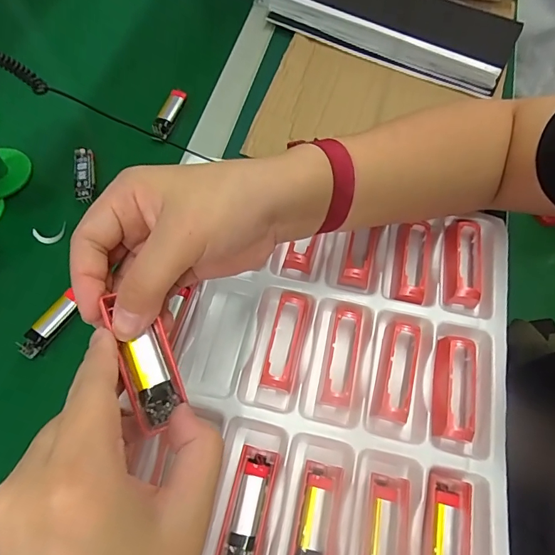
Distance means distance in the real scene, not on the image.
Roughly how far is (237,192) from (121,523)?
15.5 cm

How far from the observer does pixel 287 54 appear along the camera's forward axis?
0.495 metres

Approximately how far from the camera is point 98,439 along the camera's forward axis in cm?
15.8

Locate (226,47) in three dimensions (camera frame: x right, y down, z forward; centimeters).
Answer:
(-16.1, -71.7, 131.2)

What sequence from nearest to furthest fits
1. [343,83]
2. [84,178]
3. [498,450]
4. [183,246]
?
1. [183,246]
2. [498,450]
3. [84,178]
4. [343,83]

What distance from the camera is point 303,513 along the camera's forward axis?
0.296 m

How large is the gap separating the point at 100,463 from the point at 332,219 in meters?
0.201

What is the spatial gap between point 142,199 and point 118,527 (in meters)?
0.156

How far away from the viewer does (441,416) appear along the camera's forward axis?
32.8 centimetres

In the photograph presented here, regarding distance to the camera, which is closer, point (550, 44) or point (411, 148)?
point (411, 148)

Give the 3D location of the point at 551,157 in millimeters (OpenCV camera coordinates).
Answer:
(191, -84, 295)

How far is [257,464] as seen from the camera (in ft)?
1.014

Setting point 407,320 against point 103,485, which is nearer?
point 103,485

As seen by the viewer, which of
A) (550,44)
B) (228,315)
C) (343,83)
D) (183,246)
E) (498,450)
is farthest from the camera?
(550,44)

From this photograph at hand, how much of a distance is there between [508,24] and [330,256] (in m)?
0.370

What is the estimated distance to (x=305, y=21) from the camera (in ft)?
1.717

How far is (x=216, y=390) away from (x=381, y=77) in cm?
40.7

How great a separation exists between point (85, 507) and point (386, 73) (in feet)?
1.713

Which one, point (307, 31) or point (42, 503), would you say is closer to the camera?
point (42, 503)

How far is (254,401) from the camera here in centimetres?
34.0

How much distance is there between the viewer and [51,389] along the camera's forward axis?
0.443 meters

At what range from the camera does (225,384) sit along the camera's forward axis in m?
0.350

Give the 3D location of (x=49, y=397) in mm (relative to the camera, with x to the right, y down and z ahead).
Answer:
(-239, 126, 441)
